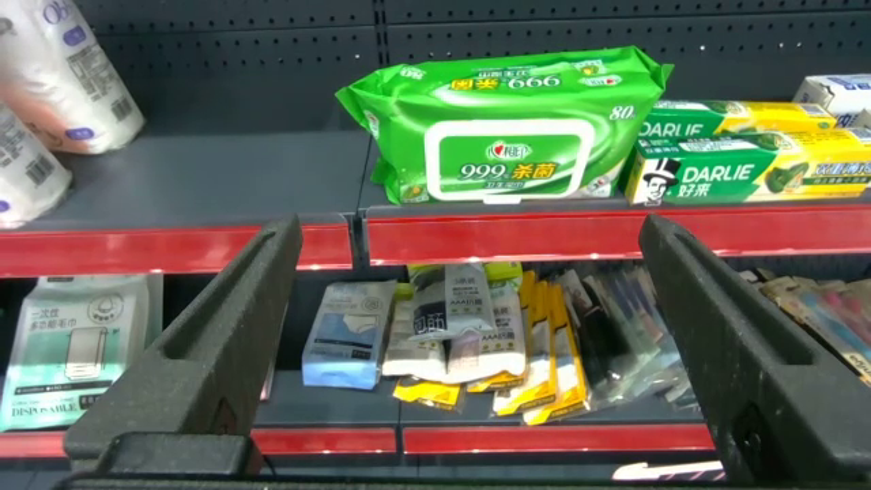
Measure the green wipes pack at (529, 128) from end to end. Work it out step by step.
Physical size ≈ 19.9 cm
Edges: (375, 139), (643, 120)
Size in the image = √((643 − 375)² + (139 − 120)²) = 269 px
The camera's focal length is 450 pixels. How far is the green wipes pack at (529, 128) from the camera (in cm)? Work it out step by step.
Distance from the camera = focal length × physical size ÷ size in the image = 450 × 19.9 ÷ 269 = 33.3 cm
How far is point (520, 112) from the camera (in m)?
0.309
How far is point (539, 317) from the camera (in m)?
0.788
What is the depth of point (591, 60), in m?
0.340
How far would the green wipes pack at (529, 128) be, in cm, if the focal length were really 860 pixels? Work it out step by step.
Distance from the camera = focal length × physical size ÷ size in the image = 860 × 19.9 ÷ 269 = 63.6 cm
